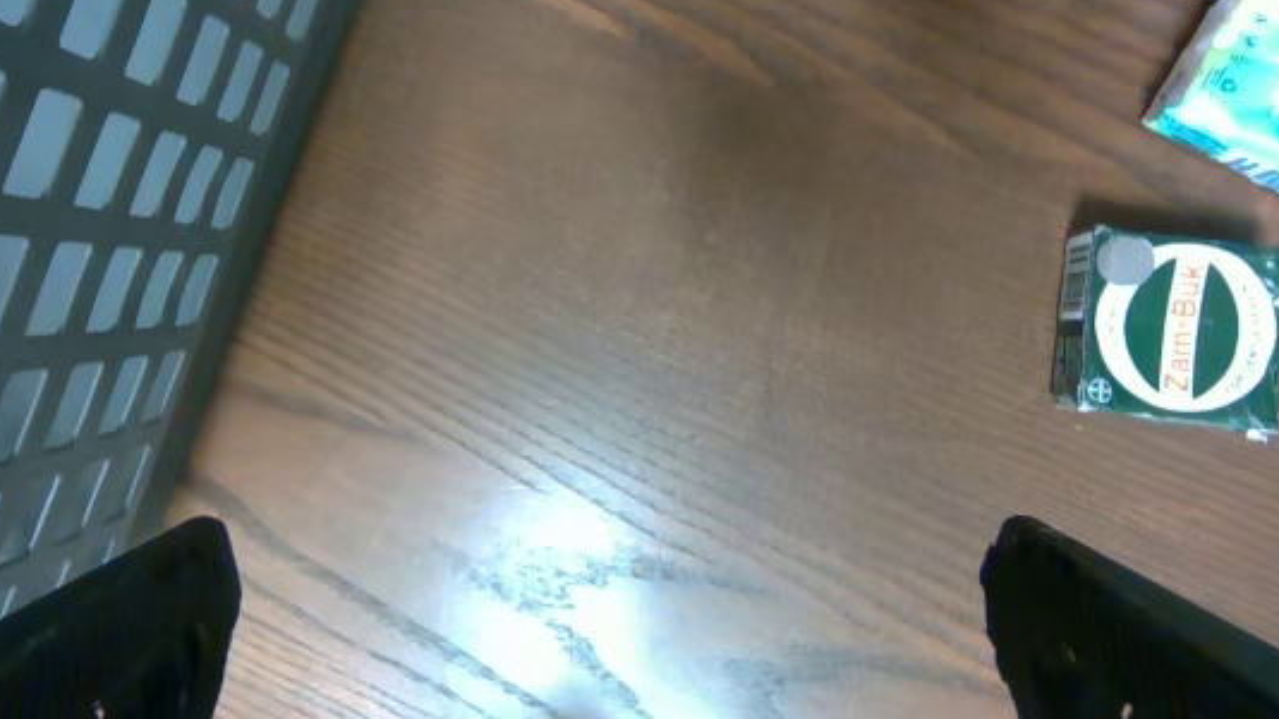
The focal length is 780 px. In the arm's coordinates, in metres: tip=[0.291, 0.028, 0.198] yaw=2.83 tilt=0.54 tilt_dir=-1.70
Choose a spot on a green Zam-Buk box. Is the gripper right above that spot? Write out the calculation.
Green Zam-Buk box: at (1174, 303)
Where the gripper would land: (655, 419)
Gap right in the picture ≈ 0.174 m
Gap up in the picture ≈ 0.044 m
Picture right, in the arm's axes = (cos(yaw), sin(yaw)) = (cos(2.83), sin(2.83)) = (-0.952, 0.307)
Picture up, in the arm's axes = (-sin(yaw), cos(yaw)) = (-0.307, -0.952)
Move = gap right × picture right + gap up × picture up = 0.174 × (-0.952, 0.307) + 0.044 × (-0.307, -0.952) = (-0.179, 0.012) m
Goal = tip + move = (0.291, 0.028) + (-0.179, 0.012) = (0.112, 0.040) m
Distance to move = √((-0.179)² + 0.012²) = 0.179 m
Lined up (within 0.02 m)? 0.179 ≥ 0.02, so no
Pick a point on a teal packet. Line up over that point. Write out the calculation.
Teal packet: at (1258, 104)
Where the gripper would land: (655, 419)
Gap right in the picture ≈ 0.199 m
Gap up in the picture ≈ 0.109 m
Picture right, in the arm's axes = (cos(yaw), sin(yaw)) = (cos(2.83), sin(2.83)) = (-0.952, 0.307)
Picture up, in the arm's axes = (-sin(yaw), cos(yaw)) = (-0.307, -0.952)
Move = gap right × picture right + gap up × picture up = 0.199 × (-0.952, 0.307) + 0.109 × (-0.307, -0.952) = (-0.223, -0.043) m
Goal = tip + move = (0.291, 0.028) + (-0.223, -0.043) = (0.068, -0.015) m
Distance to move = √((-0.223)² + (-0.043)²) = 0.227 m
Lined up before the move (within 0.02 m)? 0.227 ≥ 0.02, so no
